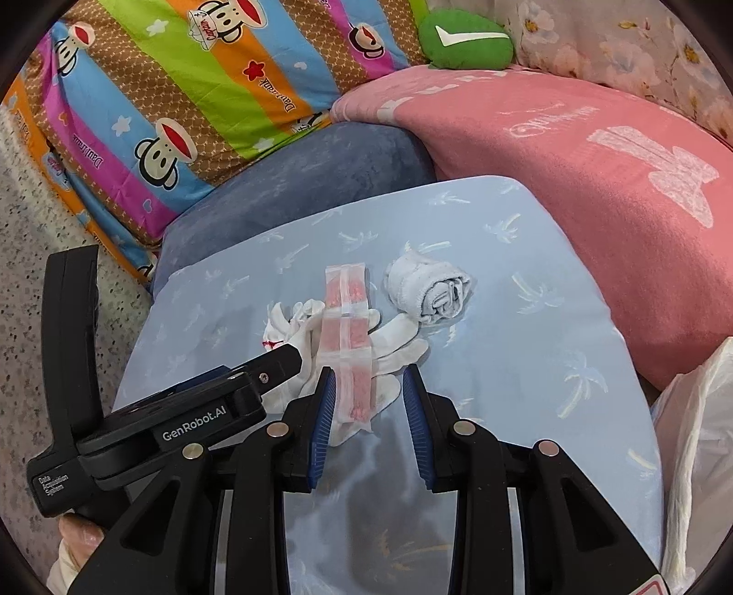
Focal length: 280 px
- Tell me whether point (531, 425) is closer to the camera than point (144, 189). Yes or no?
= Yes.
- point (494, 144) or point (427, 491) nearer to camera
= point (427, 491)
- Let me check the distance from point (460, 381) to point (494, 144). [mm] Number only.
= 359
